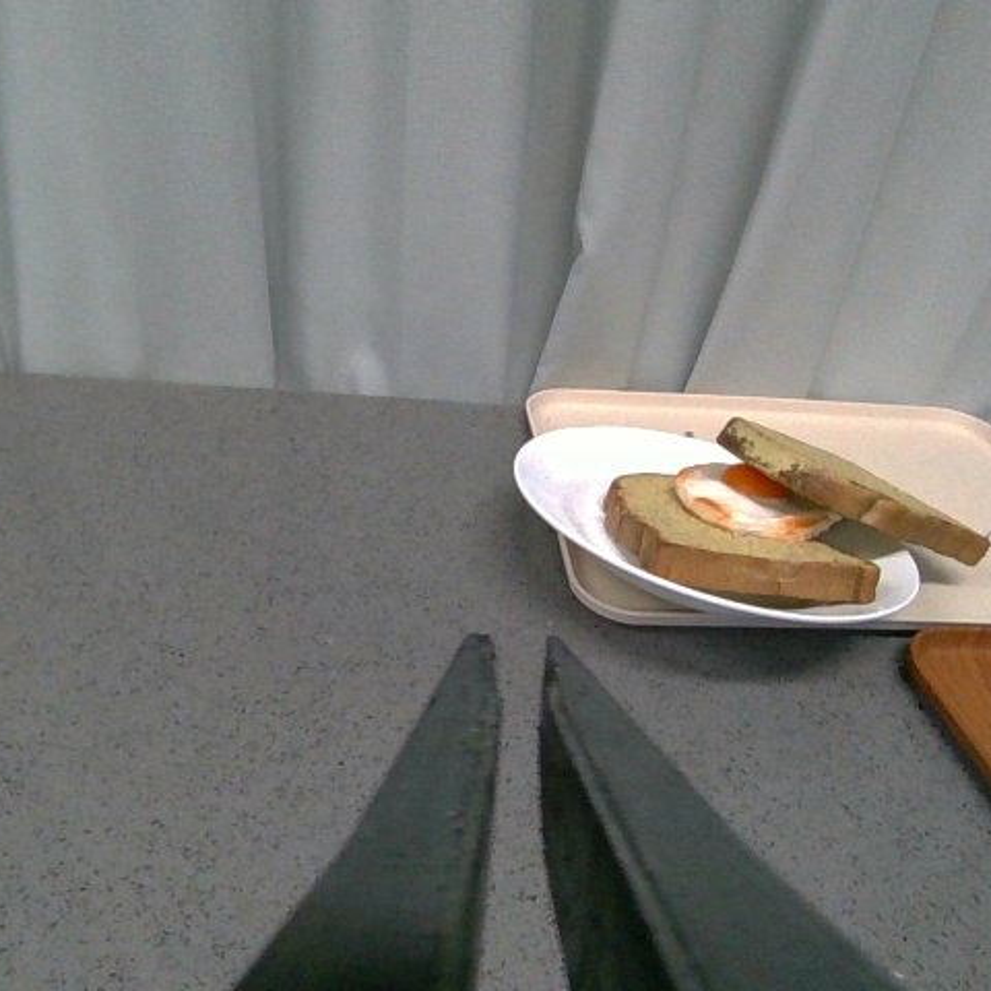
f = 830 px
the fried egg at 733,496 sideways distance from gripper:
16.2 cm to the right
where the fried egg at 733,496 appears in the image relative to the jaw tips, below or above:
above
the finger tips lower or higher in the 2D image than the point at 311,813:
higher
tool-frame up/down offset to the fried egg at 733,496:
15.6 cm down
